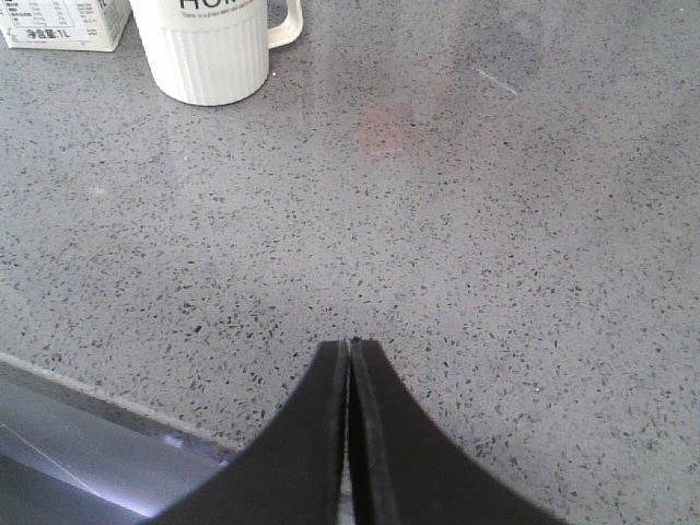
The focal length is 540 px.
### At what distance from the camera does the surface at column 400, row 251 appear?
around 286 mm

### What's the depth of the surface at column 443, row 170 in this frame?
around 325 mm

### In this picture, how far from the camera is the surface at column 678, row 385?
around 249 mm

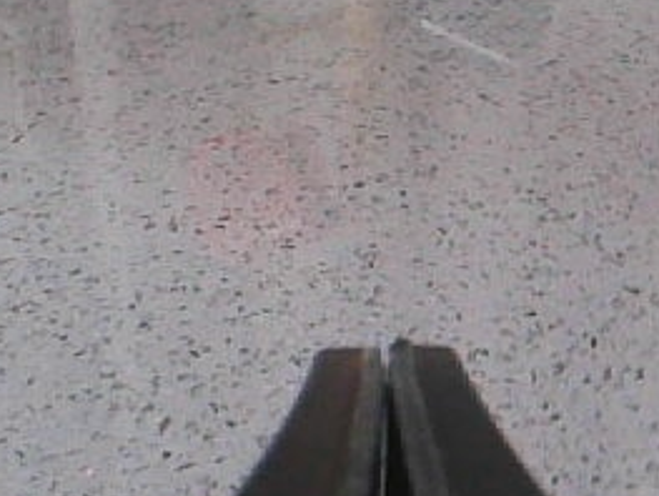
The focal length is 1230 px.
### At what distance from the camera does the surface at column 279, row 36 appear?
around 366 mm

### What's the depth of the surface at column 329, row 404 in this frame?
around 101 mm

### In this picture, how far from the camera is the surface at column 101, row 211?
around 300 mm

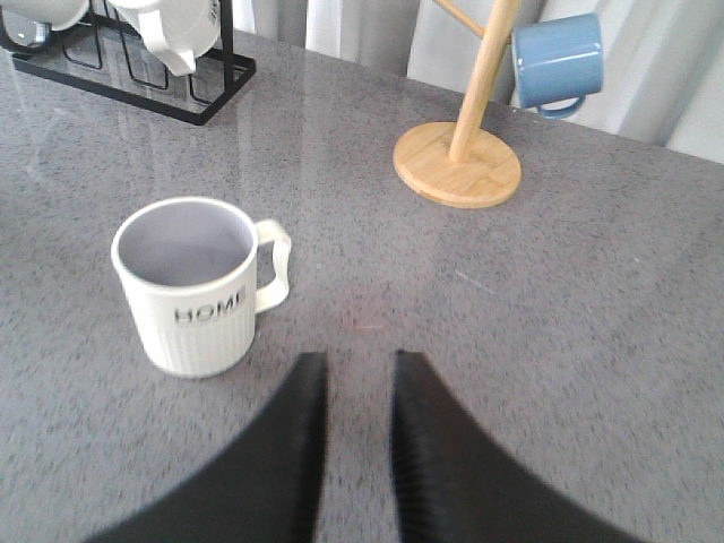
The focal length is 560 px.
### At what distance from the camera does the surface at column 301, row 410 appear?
around 88 mm

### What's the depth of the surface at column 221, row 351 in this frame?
around 365 mm

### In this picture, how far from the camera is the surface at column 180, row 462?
around 341 mm

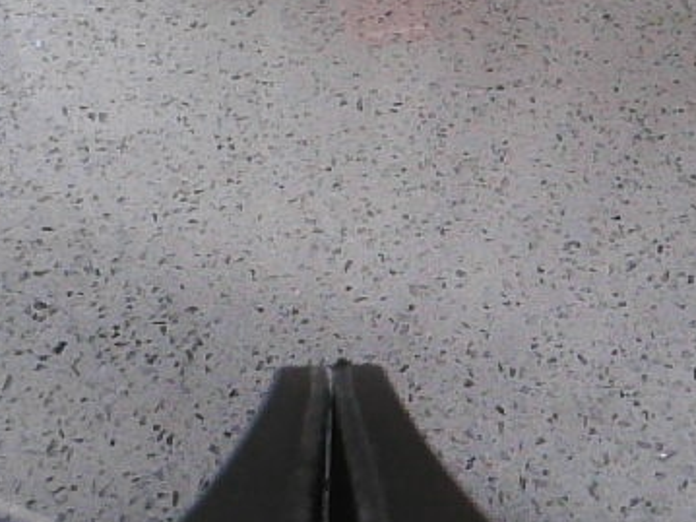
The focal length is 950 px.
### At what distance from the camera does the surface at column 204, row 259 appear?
around 271 mm

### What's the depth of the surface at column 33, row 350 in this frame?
around 252 mm

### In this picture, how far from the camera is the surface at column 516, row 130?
around 306 mm

